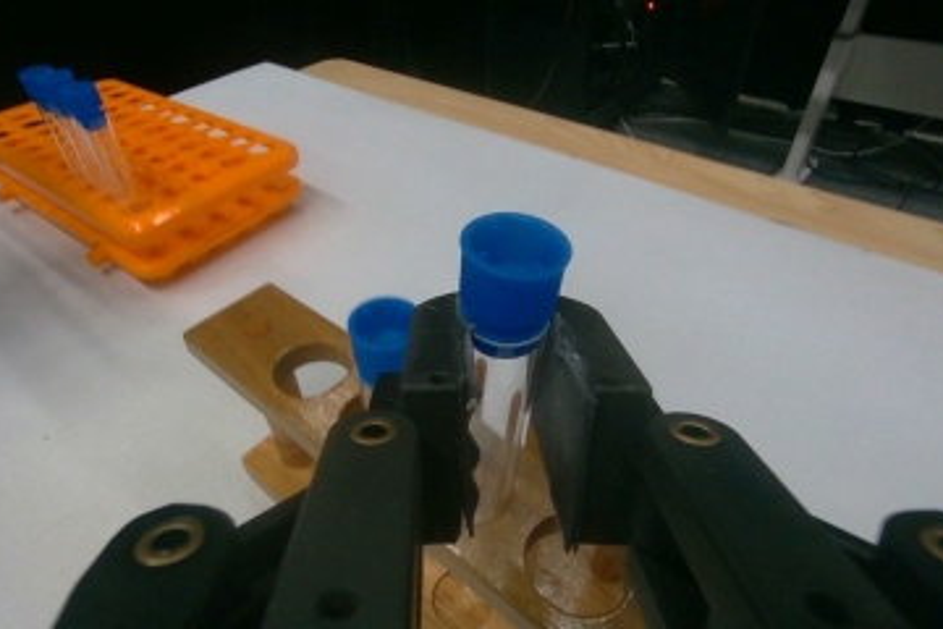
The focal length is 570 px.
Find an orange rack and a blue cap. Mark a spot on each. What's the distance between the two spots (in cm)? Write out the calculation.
Orange rack: pixel (210, 166), depth ≈ 35.3 cm
Blue cap: pixel (517, 250), depth ≈ 7.5 cm
Difference in the image plane ≈ 17.6 cm
Depth difference = 35.3 − 7.5 = 27.8 cm
Total distance = √(difference in the image plane² + depth difference²) = √(17.6² + 27.8²) = 32.9 cm
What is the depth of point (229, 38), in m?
1.33
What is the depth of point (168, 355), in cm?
29.7
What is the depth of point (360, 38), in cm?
163.5
